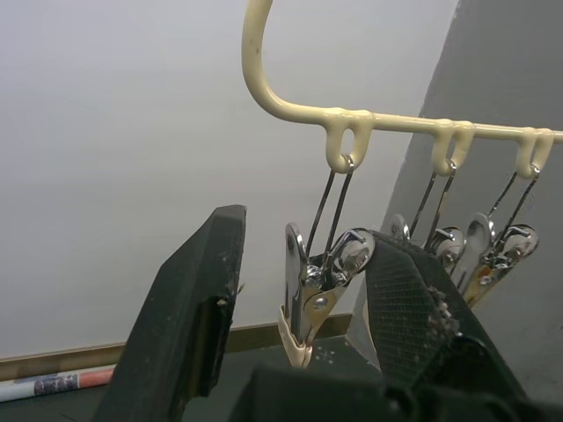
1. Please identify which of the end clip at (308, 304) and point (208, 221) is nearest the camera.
Point (208, 221)
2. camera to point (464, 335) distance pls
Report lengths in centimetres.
6.1 cm
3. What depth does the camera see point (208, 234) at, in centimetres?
7.9 cm
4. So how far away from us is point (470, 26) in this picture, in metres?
0.758 m
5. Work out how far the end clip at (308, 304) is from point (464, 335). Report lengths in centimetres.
7.3 cm
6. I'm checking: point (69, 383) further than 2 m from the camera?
No
